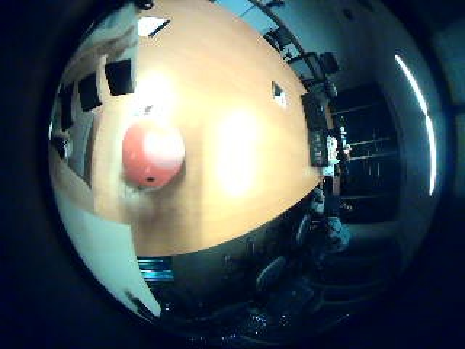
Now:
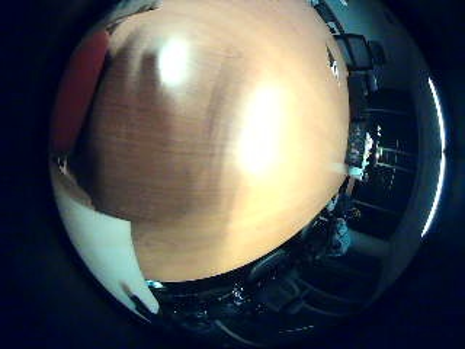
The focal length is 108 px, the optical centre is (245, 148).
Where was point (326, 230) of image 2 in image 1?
[320, 230]
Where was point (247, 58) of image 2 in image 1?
[211, 125]
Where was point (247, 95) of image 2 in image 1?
[213, 140]
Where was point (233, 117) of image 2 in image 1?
[208, 150]
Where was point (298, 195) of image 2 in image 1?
[255, 187]
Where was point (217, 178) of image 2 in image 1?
[205, 173]
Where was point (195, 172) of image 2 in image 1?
[197, 171]
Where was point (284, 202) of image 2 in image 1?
[244, 190]
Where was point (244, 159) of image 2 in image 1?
[215, 165]
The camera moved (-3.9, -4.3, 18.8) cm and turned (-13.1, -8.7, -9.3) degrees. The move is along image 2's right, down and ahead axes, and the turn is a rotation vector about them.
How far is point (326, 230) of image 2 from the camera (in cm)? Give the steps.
Match in image 1: (320, 230)
Lens distortion: too large to triangulate
Depth by eye ≈ 130.0 cm
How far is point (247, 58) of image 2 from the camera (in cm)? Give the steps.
Match in image 1: (211, 125)
Lens distortion: too large to triangulate
Depth by eye ≈ 10.3 cm
